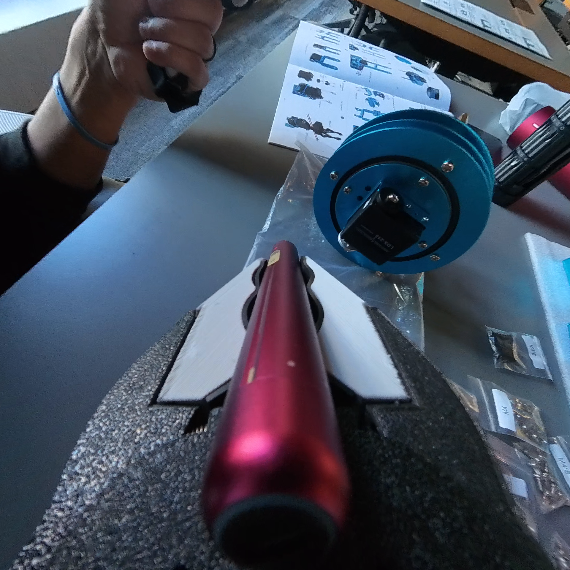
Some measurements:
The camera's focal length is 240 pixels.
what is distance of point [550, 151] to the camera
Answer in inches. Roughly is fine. It's about 11 in away.
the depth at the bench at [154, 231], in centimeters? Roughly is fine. Looks like 21 cm.
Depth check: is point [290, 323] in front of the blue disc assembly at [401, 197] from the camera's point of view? yes
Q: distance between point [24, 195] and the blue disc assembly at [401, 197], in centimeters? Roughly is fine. Straight line: 39 cm.
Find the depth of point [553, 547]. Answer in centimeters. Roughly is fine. About 16 cm from the camera.
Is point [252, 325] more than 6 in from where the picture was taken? no
